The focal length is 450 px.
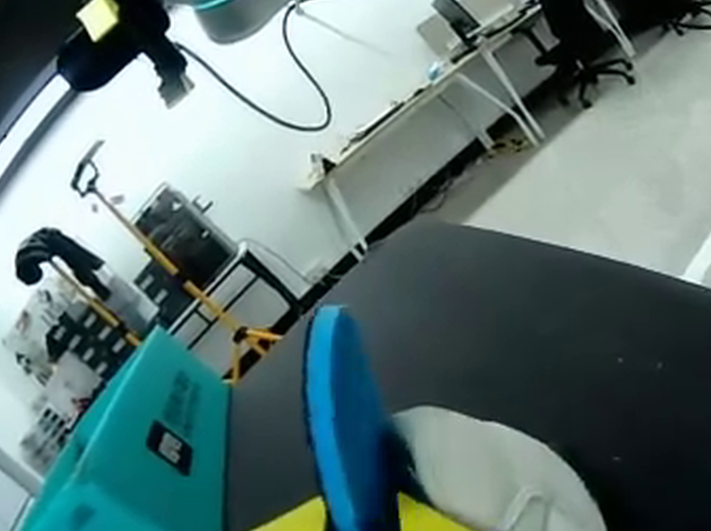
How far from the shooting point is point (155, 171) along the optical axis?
9.348 feet

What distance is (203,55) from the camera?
9.118 ft

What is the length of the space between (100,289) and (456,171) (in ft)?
8.756

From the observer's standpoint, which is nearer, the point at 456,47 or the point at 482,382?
the point at 482,382

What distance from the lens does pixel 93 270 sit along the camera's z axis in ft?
7.735

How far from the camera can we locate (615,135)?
2.087 m

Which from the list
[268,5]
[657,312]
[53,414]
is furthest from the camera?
[53,414]

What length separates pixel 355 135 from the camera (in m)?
2.882

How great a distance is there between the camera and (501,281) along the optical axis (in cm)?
38.0

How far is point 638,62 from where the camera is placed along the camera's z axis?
262.9 cm

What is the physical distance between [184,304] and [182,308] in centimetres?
3.5

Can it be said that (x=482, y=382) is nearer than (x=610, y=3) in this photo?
Yes

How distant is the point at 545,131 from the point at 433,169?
91.0 centimetres

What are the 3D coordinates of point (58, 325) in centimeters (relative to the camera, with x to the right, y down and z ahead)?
(-199.9, 32.1, 248.7)

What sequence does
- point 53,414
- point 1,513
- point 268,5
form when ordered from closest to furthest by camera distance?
1. point 268,5
2. point 1,513
3. point 53,414

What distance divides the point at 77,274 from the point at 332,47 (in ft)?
7.505

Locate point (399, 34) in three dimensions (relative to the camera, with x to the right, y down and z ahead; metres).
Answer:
(0.323, -1.764, 3.033)

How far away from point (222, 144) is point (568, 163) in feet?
7.215

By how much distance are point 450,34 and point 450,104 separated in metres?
0.578

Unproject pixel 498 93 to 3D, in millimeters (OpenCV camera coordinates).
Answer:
(1072, -1347, 3107)

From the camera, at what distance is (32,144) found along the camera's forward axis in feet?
8.522

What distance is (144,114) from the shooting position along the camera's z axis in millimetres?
2756

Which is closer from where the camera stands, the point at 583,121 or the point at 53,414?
the point at 583,121
